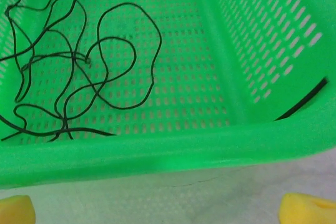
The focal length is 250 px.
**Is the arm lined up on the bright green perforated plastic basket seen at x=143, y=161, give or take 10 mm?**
No

